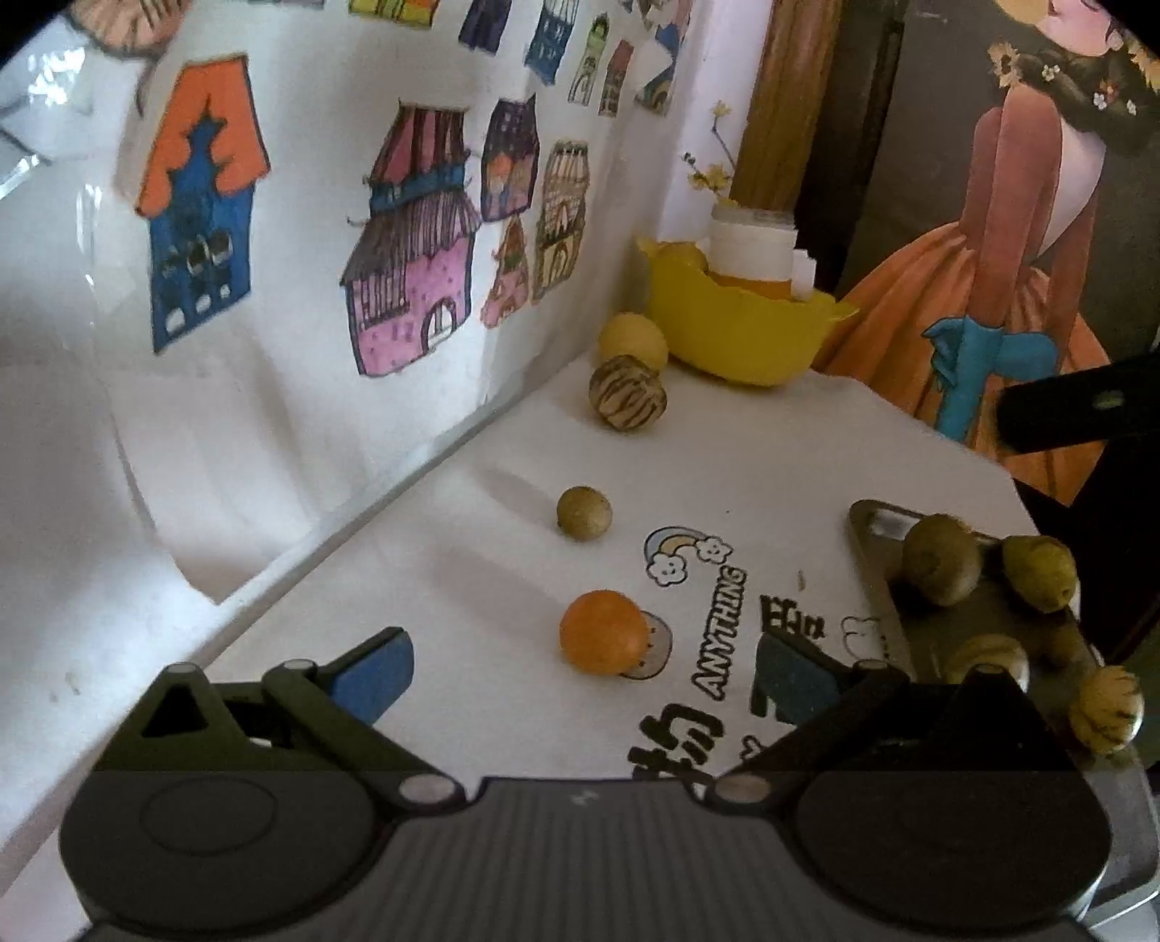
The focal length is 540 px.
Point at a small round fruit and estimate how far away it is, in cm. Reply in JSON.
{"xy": [602, 626], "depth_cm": 19.4}
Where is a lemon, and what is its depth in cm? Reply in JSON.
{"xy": [634, 335], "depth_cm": 40.9}
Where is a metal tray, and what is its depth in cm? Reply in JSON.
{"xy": [920, 635], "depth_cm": 25.1}
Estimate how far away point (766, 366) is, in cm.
44.2
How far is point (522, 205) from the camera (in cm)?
24.4
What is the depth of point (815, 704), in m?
0.103
